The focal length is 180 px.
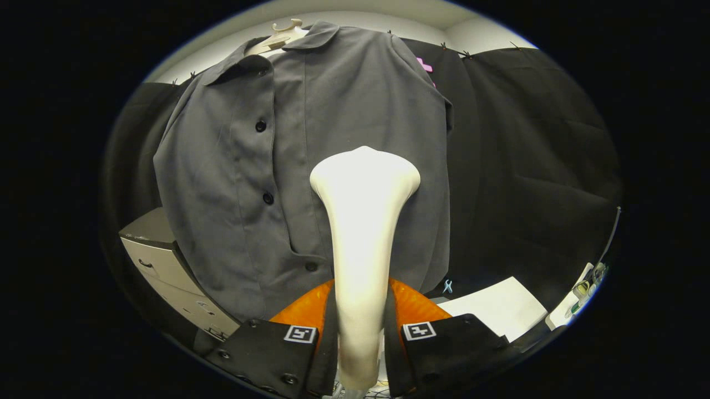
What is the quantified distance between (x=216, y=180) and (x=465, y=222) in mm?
1140

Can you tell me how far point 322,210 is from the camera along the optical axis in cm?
21.7

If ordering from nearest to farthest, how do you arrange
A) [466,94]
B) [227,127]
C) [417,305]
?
[417,305] < [227,127] < [466,94]

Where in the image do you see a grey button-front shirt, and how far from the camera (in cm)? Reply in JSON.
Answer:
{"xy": [355, 111], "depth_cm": 19.2}

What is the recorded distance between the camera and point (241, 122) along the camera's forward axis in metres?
0.18

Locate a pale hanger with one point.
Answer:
(283, 34)

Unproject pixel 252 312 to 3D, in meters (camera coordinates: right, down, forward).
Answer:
(-0.189, 0.215, 0.225)

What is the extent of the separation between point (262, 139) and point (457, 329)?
25.7cm

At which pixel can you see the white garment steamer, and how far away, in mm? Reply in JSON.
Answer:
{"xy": [363, 233], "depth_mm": 123}

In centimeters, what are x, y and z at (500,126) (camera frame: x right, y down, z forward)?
(77.6, -50.5, 66.4)

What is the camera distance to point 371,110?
19.1 cm

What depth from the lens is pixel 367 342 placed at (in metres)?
0.09

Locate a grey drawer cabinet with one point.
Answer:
(167, 266)

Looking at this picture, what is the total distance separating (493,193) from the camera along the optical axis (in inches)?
31.72

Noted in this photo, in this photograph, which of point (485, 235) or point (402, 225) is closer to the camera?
point (402, 225)

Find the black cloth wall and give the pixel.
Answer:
(532, 167)

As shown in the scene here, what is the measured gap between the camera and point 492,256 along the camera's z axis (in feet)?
2.92

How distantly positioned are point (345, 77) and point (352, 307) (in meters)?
0.28

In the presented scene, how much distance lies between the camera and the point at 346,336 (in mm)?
88

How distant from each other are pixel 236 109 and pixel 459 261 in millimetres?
1349

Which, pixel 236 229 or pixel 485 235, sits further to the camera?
pixel 485 235

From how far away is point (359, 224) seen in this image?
0.12 meters
